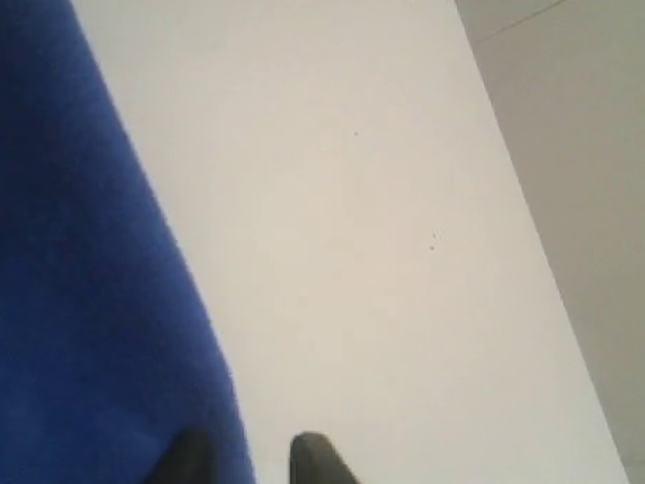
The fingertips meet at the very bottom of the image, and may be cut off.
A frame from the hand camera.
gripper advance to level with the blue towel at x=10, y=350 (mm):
57
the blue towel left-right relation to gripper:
left
